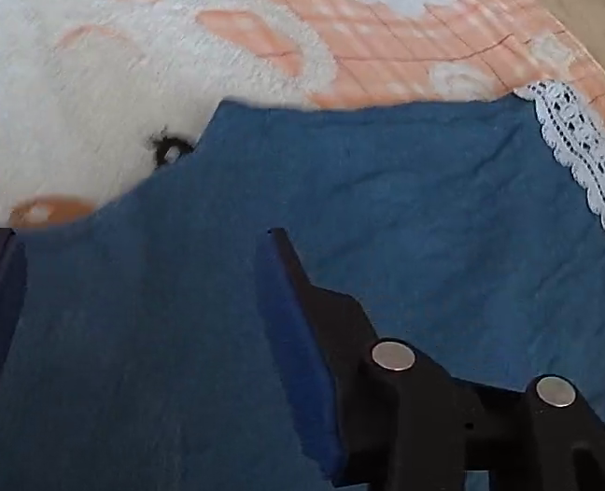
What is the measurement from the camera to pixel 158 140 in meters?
0.26

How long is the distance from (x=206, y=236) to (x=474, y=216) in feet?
0.49

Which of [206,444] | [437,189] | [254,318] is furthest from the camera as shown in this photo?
[437,189]

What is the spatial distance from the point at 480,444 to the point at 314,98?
10.48 inches

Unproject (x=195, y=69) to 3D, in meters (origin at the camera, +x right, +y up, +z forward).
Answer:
(-0.057, 0.095, 0.297)

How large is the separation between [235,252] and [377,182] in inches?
3.49

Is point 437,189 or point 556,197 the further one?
point 556,197

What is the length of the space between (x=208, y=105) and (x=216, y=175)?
2.63 inches

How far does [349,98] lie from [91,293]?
0.668 feet

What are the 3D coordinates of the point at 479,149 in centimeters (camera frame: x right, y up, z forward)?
(10.7, 5.1, 33.1)

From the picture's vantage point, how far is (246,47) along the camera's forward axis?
1.058ft

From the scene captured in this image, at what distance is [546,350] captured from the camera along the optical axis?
0.27 meters

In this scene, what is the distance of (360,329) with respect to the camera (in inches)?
3.66

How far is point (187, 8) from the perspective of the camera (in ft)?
1.05

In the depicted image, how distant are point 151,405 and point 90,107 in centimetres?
15.1

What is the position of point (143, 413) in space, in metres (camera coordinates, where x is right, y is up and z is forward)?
(-0.048, -0.057, 0.180)

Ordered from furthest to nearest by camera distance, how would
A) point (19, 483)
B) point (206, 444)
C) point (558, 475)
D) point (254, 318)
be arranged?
point (254, 318), point (206, 444), point (19, 483), point (558, 475)

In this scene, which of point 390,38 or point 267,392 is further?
point 390,38

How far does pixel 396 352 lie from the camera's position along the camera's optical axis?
86mm

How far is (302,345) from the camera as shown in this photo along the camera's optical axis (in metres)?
0.09

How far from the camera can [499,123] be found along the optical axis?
0.35m

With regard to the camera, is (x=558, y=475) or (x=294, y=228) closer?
(x=558, y=475)

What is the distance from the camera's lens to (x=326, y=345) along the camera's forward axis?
8.8cm
